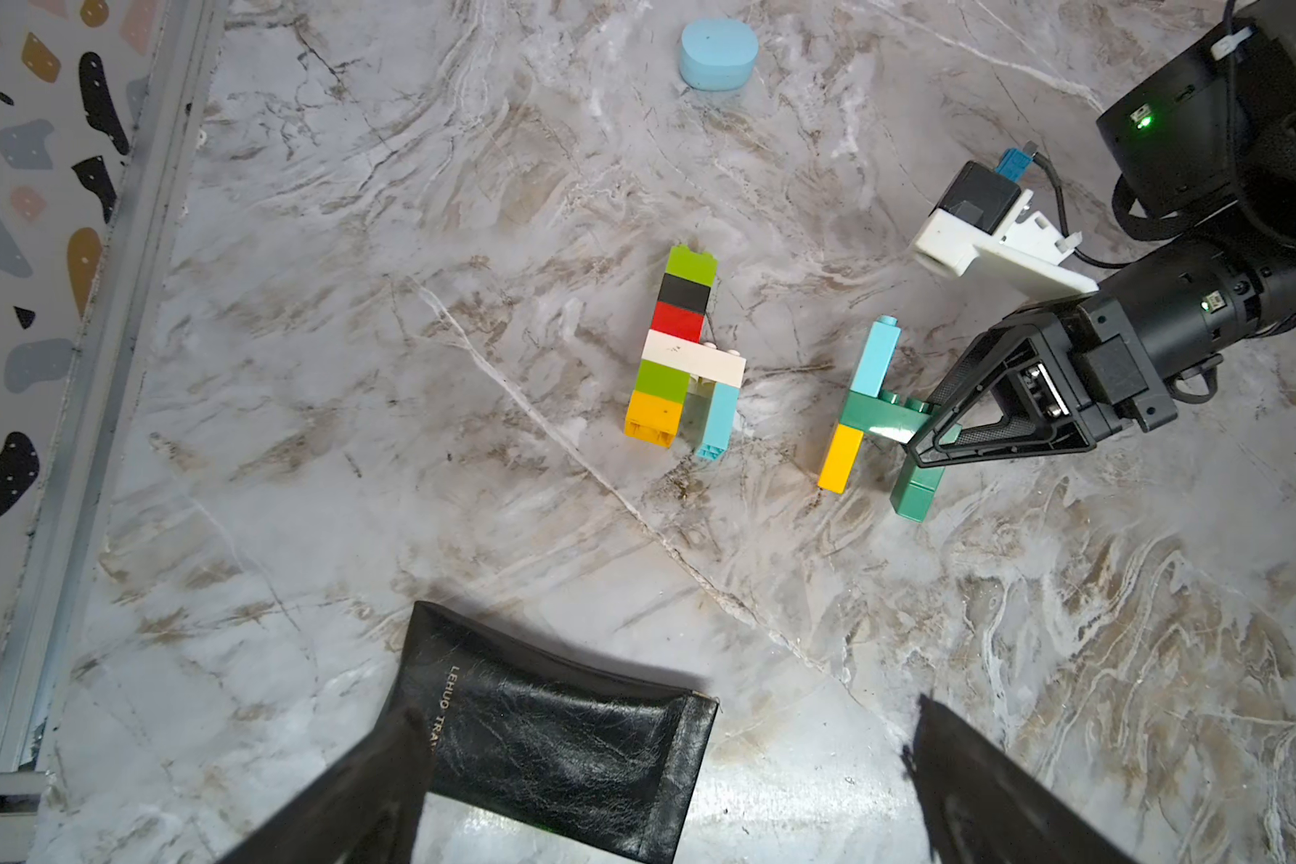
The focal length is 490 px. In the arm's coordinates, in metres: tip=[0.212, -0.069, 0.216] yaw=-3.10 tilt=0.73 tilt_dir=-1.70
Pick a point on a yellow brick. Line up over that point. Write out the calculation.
Yellow brick: pixel (845, 443)
Spot straight below the gripper: (617, 630)
Offset right in the image: about 0.134 m
Offset up in the image: about 0.104 m
Image right, in the arm's axes = (cos(yaw), sin(yaw)) = (cos(-3.10), sin(-3.10)) = (-0.999, -0.042)
Image up, in the arm's axes = (-sin(yaw), cos(yaw)) = (0.042, -0.999)
Move = offset right * image right + offset up * image up = 0.134 * (-0.999, -0.042) + 0.104 * (0.042, -0.999) = (-0.129, -0.110) m
New position = tip + move = (0.212, -0.069) + (-0.129, -0.110) = (0.083, -0.179) m
Length of the move = sqrt((-0.129)^2 + (-0.110)^2) = 0.170 m
Already lined up (within 0.02 m)? 0.170 >= 0.02, so no
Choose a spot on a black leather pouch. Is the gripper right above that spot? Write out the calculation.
Black leather pouch: pixel (564, 746)
Spot straight below the gripper: (617, 630)
Offset right in the image: about -0.028 m
Offset up in the image: about -0.055 m
Image right, in the arm's axes = (cos(yaw), sin(yaw)) = (cos(-3.10), sin(-3.10)) = (-0.999, -0.042)
Image up, in the arm's axes = (-sin(yaw), cos(yaw)) = (0.042, -0.999)
Move = offset right * image right + offset up * image up = -0.028 * (-0.999, -0.042) + (-0.055) * (0.042, -0.999) = (0.026, 0.056) m
New position = tip + move = (0.212, -0.069) + (0.026, 0.056) = (0.238, -0.013) m
Length of the move = sqrt(0.026^2 + 0.056^2) = 0.062 m
Lined up (within 0.02 m)? 0.062 >= 0.02, so no
